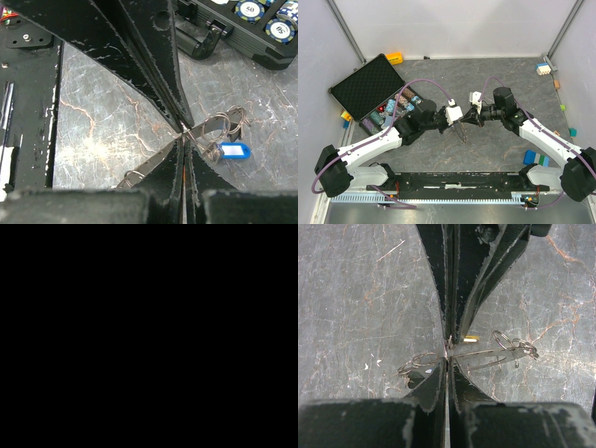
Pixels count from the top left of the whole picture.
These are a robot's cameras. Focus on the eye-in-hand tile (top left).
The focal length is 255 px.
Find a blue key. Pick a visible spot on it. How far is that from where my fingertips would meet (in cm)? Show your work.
Where the fingertips would meet: at (184, 143), depth ≈ 15.0 cm
Blue key: at (233, 150), depth ≈ 31.9 cm
Forward = object depth − fingertip depth = 31.9 − 15.0 = 16.9 cm
Right of the fingertips ≈ 6.0 cm
Down from the fingertips ≈ 2.7 cm
Straight-line distance = √(forward² + right² + down²) = √(16.9² + 6.0² + 2.7²) = 18.1 cm
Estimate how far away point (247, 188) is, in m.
0.320
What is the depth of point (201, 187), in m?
0.080
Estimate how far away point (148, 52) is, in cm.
11.3
